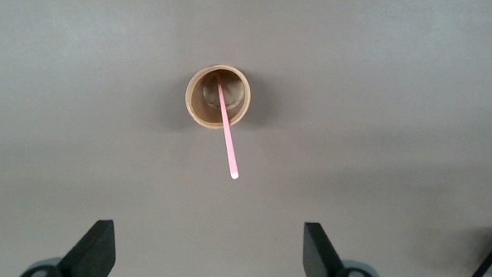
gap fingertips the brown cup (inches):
14.2
